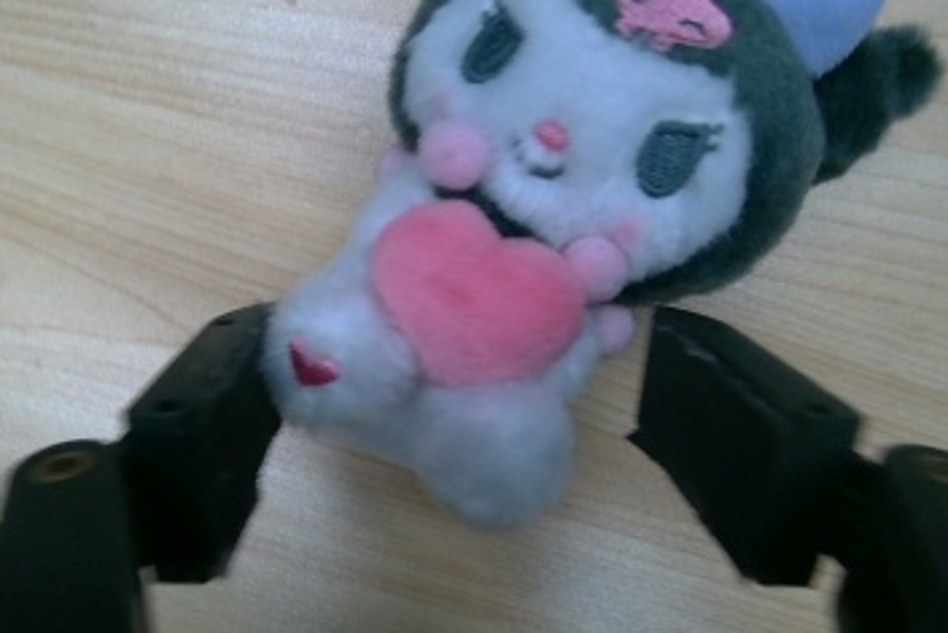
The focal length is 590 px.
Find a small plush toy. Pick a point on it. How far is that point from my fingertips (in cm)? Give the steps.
Where the fingertips would meet: at (459, 368), depth ≈ 11.2 cm
Small plush toy: at (626, 127), depth ≈ 8.3 cm
Forward = object depth - fingertip depth = 8.3 - 11.2 = -2.9 cm
Right of the fingertips ≈ 2.2 cm
Down from the fingertips ≈ -3.6 cm
Total distance = √(forward² + right² + down²) = √((-2.9)² + 2.2² + (-3.6)²) = 5.1 cm
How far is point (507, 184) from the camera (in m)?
0.076
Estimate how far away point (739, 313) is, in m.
0.130
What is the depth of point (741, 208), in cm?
8.4
